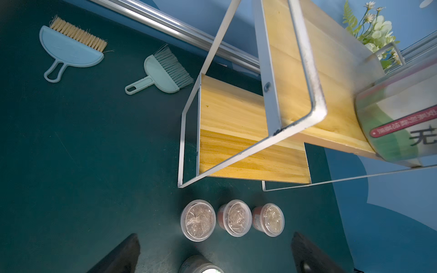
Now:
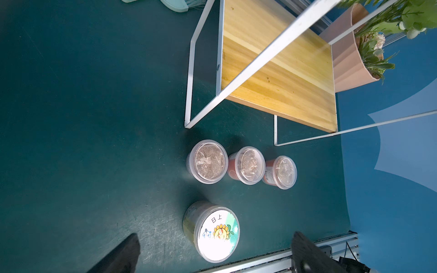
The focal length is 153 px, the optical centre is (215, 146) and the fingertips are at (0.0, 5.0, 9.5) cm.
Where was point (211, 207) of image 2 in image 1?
[201, 265]
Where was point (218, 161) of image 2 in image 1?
[206, 219]
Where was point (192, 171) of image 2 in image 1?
[183, 231]
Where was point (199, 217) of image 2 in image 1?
out of view
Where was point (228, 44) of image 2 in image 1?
[204, 135]
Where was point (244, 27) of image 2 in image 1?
[217, 117]
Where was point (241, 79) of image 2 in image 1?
[215, 169]
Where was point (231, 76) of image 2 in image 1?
[208, 159]
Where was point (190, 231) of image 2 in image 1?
out of view
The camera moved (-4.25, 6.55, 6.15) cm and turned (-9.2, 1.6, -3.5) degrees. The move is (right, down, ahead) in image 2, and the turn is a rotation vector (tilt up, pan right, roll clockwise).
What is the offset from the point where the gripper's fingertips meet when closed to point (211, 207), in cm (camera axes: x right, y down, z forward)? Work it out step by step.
Same point in image 1: (201, 265)
Lens distortion: small, but non-square pixels can throw off triangulation
Estimated depth ≈ 26.5 cm
Right of the camera ≈ -0.6 cm
Down from the camera ≈ 9.7 cm
Offset = (right, down, depth) - fingertips = (-0.6, 9.7, 26.5) - (0.0, 5.0, 9.5) = (-0.6, 4.7, 17.0) cm
Is that point where the fingertips would close? no
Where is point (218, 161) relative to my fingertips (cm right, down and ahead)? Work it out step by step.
Same point in image 1: (206, 219)
Lens distortion: small, but non-square pixels can throw off triangulation
Estimated depth ≈ 29.5 cm
Right of the camera ≈ 0.5 cm
Down from the camera ≈ 2.7 cm
Offset = (right, down, depth) - fingertips = (0.5, 2.7, 29.5) - (0.0, 5.0, 9.5) = (0.5, -2.3, 20.0) cm
Is that point where the fingertips would close? no
